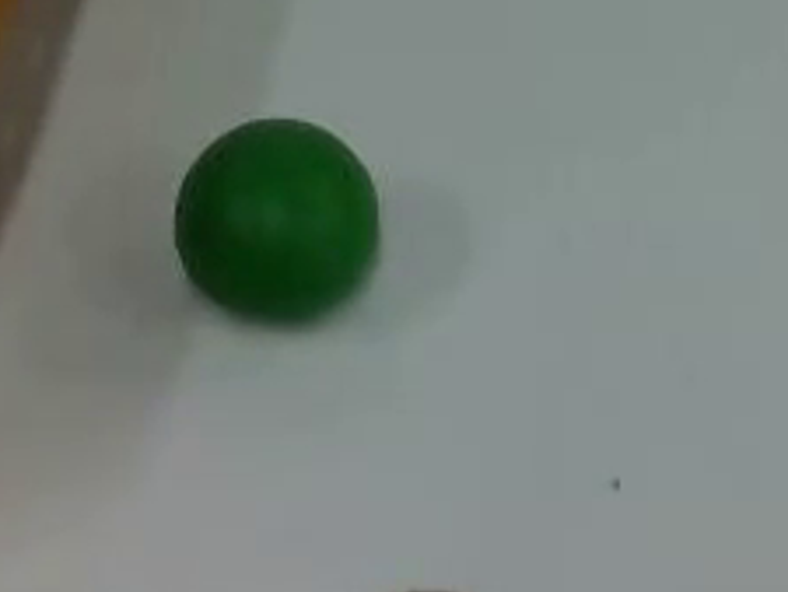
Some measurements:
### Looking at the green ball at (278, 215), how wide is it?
roughly 4.2 centimetres

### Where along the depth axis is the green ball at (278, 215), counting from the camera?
roughly 44.2 centimetres

